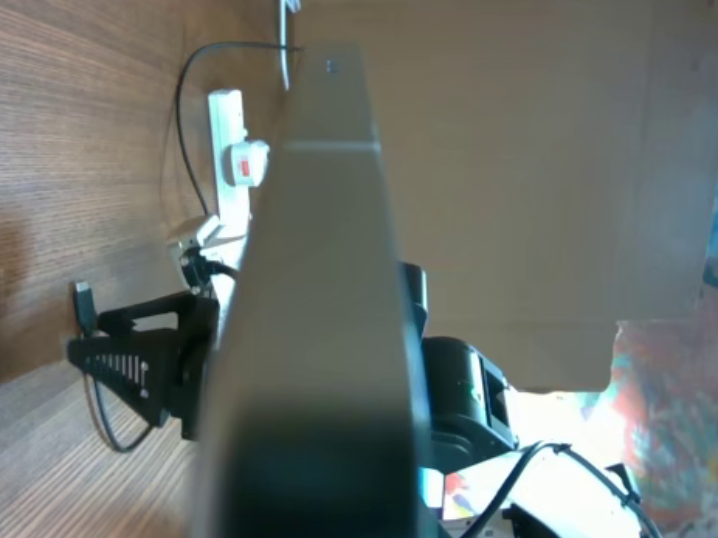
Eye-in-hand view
Operator: How far is point (36,113) from me, looking through this camera in m?
Robot: 0.290
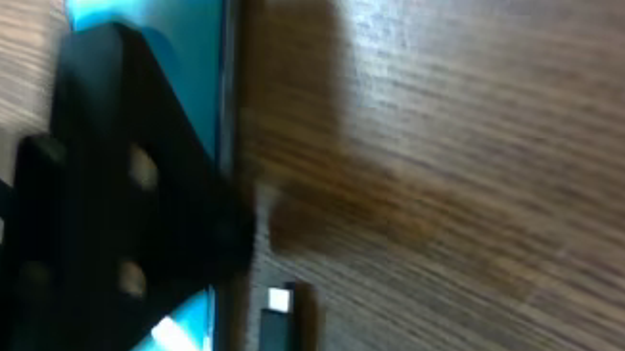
Operator: How far is point (71,0) from me, looking through this camera in m?
Robot: 0.211
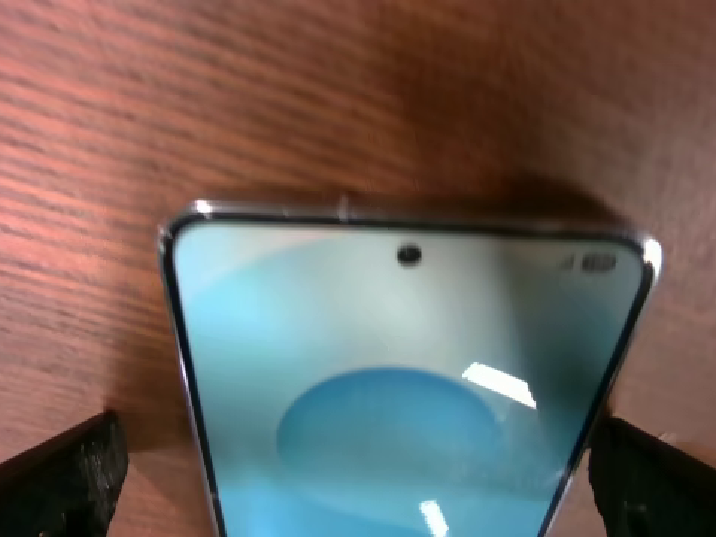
Operator: How far is point (381,220) from me, looking through this camera in m?
Robot: 0.074
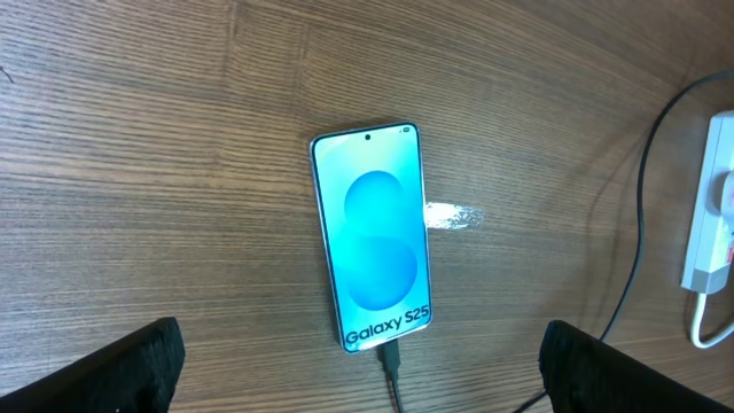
Operator: How far is point (468,355) from me, looking through this camera in m?
Robot: 0.309
